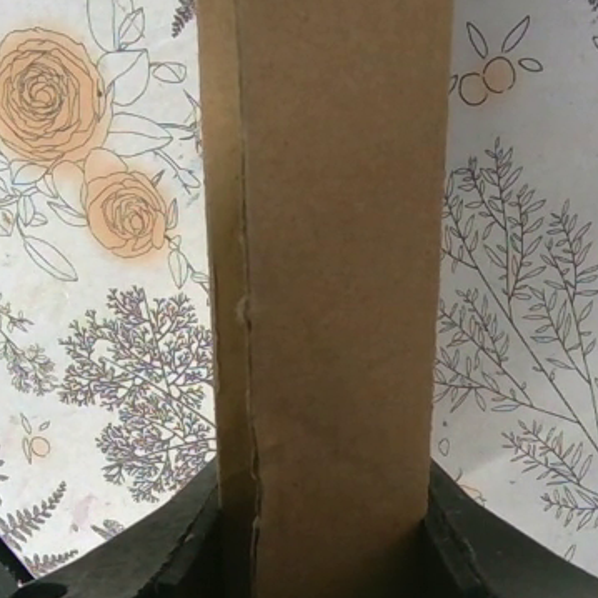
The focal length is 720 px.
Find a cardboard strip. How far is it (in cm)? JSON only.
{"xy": [327, 30], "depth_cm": 7.9}
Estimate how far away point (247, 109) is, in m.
0.081
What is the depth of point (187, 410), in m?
0.245
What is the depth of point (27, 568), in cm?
27.1
